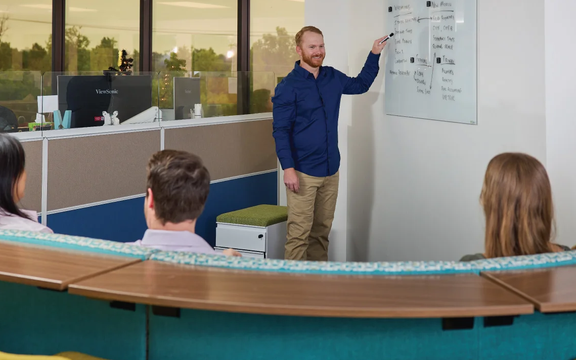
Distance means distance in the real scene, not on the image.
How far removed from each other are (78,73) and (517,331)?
11.0 ft

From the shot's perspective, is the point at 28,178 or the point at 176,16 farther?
the point at 176,16

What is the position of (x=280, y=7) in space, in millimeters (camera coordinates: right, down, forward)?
(-75, -1624, 6548)

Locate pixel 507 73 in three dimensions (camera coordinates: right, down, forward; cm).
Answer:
(104, -50, 326)

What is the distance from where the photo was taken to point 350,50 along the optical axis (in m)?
4.54

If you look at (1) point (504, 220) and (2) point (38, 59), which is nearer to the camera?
(1) point (504, 220)

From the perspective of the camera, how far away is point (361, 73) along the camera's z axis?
4.21 meters

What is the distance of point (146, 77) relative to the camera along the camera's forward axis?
465 cm

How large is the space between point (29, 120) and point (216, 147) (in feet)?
4.66

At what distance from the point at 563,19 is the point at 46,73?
280 cm

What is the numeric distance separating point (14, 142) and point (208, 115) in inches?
109

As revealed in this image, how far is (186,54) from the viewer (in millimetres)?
6927

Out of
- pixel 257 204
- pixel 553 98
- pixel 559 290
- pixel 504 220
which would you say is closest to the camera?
pixel 559 290

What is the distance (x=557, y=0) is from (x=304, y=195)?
5.90 feet

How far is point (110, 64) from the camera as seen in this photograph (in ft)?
24.0

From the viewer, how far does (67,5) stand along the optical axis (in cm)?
732

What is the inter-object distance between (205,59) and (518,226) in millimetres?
5357

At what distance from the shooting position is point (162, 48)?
6.97 meters

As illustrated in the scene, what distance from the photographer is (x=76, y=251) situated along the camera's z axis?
1869 mm

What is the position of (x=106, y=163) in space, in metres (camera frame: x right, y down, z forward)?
(-1.09, -0.10, 4.17)

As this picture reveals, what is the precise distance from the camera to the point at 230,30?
6.76 metres

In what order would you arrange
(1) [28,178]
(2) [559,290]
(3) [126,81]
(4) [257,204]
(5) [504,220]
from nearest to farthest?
1. (2) [559,290]
2. (5) [504,220]
3. (1) [28,178]
4. (3) [126,81]
5. (4) [257,204]

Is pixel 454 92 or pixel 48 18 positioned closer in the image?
pixel 454 92
